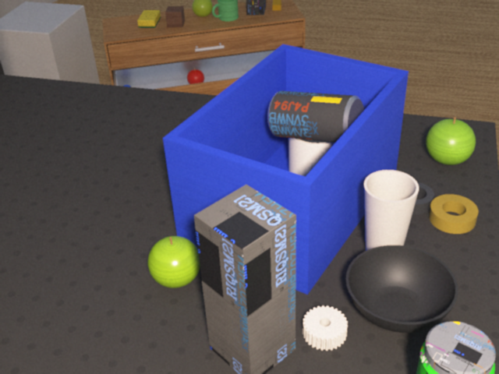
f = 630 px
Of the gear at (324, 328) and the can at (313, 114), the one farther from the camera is the can.
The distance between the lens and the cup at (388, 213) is 755 mm.
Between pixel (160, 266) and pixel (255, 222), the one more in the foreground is pixel (255, 222).
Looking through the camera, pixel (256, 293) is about 605 mm away.
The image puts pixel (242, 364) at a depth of 670 mm.
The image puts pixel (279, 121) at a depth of 876 mm.
